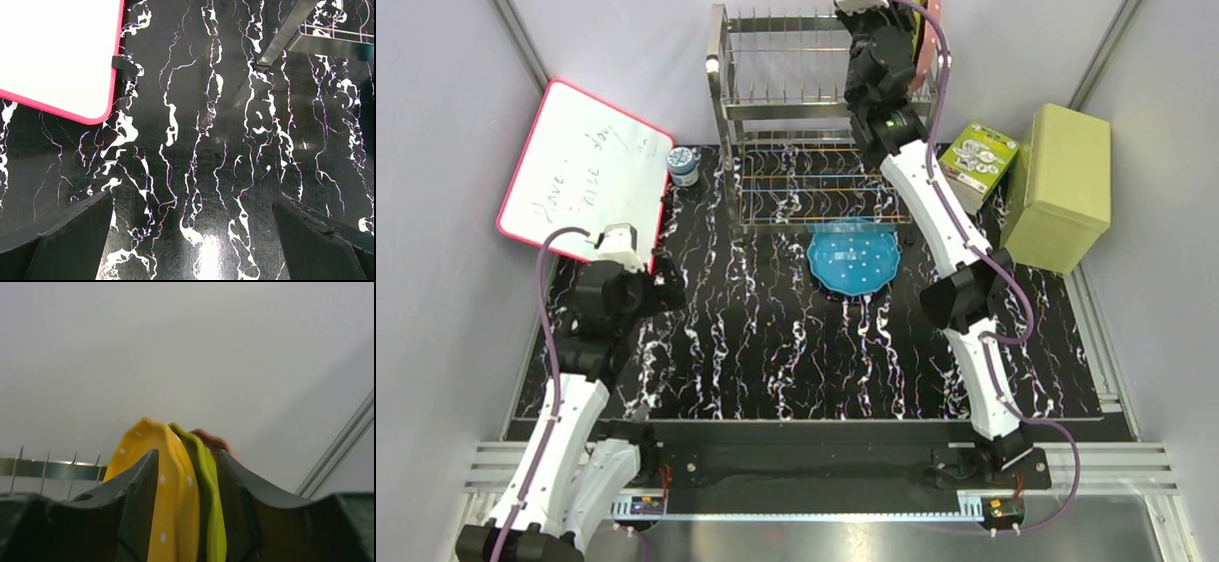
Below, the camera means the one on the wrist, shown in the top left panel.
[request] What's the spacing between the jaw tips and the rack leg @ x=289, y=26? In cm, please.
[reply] 23.9
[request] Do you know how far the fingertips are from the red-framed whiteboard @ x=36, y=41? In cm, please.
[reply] 21.6
